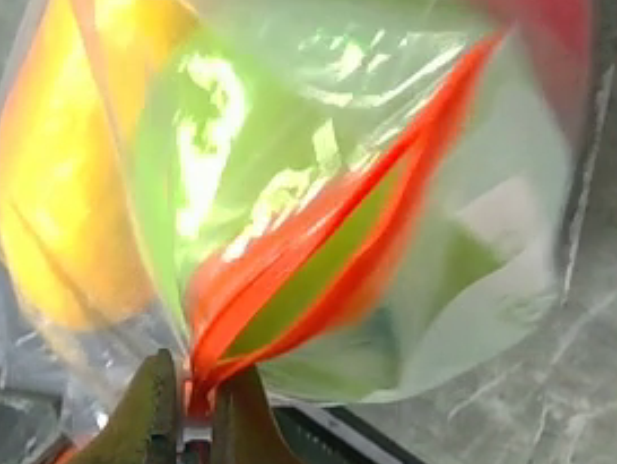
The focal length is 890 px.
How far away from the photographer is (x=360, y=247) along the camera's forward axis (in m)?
0.13

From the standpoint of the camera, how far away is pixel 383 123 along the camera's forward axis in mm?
129

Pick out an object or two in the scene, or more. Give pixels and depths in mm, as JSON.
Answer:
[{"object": "orange-red zipper", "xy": [319, 238], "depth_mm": 128}]

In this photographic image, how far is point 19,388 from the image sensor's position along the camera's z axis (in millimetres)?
278

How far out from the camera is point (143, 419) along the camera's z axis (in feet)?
0.36

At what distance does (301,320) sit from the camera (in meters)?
0.13

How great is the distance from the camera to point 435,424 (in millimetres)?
386

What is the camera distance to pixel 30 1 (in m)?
0.56

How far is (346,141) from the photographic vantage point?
129 millimetres
